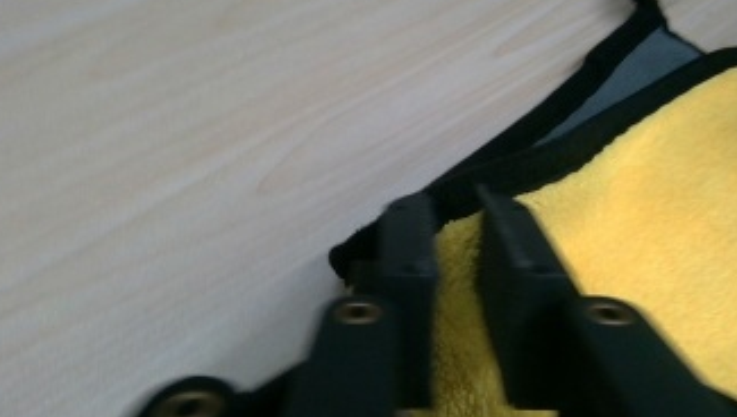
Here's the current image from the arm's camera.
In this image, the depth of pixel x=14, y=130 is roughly 15.5 cm.
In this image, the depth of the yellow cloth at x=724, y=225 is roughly 12.7 cm.
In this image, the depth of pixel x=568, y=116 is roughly 16.1 cm.
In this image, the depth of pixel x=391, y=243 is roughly 8.1 cm.
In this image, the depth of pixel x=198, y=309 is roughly 12.9 cm.
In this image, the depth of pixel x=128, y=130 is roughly 15.6 cm.
